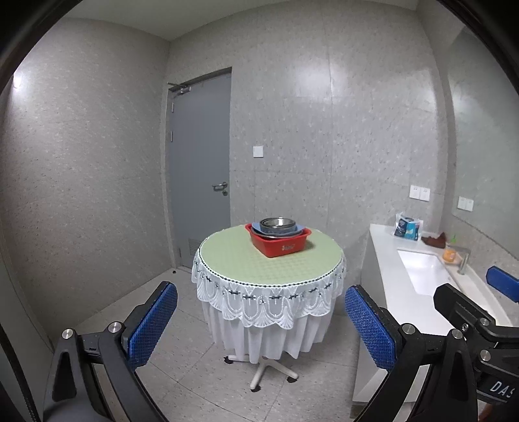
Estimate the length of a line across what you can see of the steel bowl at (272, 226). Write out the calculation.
True size ≈ 14.1 cm
Edges: (260, 227), (296, 224)
Size in pixels = sqrt((296 - 260)^2 + (227 - 224)^2) = 36 px
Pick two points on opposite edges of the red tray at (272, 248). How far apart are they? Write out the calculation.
True size ≈ 21.2 cm
Edges: (251, 239), (304, 244)
Size in pixels = sqrt((304 - 251)^2 + (244 - 239)^2) = 53 px
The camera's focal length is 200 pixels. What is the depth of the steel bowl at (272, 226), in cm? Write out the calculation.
Distance = focal length * true size / size in pixels = 200 * 14.1 / 36 = 78.3 cm
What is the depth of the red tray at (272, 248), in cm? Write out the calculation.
Distance = focal length * true size / size in pixels = 200 * 21.2 / 53 = 80.0 cm
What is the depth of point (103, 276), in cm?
164.4
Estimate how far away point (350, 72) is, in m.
1.034
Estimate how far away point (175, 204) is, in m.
2.355
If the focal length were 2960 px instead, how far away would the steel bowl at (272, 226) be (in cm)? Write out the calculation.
Distance = focal length * true size / size in pixels = 2960 * 14.1 / 36 = 1159.3 cm
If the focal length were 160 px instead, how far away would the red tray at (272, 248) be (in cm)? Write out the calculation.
Distance = focal length * true size / size in pixels = 160 * 21.2 / 53 = 64.0 cm
